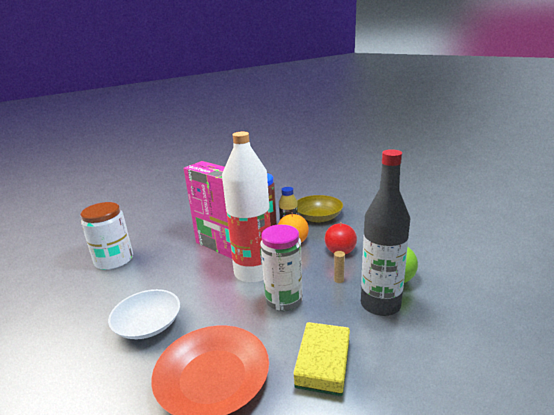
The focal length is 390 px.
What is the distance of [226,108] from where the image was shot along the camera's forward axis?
253.2cm

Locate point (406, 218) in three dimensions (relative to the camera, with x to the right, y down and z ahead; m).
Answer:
(0.214, 0.018, 0.644)

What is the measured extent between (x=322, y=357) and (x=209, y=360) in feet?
0.61

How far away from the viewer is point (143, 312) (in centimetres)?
75.4

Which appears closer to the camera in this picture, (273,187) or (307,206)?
(273,187)

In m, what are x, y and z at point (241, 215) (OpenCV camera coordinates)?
(-0.070, 0.016, 0.763)

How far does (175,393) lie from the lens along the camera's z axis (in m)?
0.58

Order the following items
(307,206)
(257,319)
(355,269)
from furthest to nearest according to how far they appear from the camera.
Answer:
(307,206)
(355,269)
(257,319)

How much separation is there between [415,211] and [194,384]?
2.480 feet

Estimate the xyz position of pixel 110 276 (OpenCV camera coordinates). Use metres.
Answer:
(-0.376, 0.156, 0.880)

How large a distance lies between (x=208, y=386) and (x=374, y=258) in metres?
0.34

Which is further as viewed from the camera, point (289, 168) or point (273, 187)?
point (289, 168)

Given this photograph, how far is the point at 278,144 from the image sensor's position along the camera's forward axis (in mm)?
1747

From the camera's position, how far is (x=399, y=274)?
0.68 m

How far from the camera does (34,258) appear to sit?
0.97 m

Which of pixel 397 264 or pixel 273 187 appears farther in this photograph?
pixel 273 187

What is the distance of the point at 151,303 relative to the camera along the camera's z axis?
0.77m

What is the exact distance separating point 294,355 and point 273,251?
177 millimetres

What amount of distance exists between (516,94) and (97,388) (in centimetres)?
275.3

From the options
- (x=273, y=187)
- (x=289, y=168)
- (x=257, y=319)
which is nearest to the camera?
(x=257, y=319)

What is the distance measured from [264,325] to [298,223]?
0.29 meters

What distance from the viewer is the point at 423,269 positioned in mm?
840

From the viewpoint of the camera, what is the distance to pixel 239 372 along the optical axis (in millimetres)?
614
